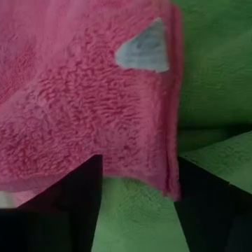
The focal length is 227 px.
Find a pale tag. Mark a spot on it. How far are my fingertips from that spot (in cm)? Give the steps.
Where the fingertips would meet: at (140, 167), depth ≈ 11.0 cm
Pale tag: at (145, 48), depth ≈ 9.6 cm
Forward = object depth − fingertip depth = 9.6 − 11.0 = -1.4 cm
Right of the fingertips ≈ 0.1 cm
Down from the fingertips ≈ -5.3 cm
Total distance = √(forward² + right² + down²) = √((-1.4)² + 0.1² + (-5.3)²) = 5.5 cm
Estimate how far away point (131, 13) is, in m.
0.11
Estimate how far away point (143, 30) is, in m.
0.10
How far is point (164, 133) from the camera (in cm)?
9.8
